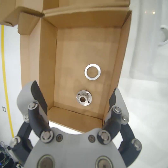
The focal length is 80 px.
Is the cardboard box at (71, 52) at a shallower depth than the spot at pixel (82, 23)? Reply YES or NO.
NO
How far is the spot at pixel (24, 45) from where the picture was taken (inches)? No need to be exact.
14
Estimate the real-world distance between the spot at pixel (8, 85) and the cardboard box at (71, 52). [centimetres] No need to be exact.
183
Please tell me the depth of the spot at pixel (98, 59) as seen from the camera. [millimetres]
239
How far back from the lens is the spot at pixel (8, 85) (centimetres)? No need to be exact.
133
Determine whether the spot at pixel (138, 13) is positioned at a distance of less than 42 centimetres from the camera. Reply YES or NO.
YES
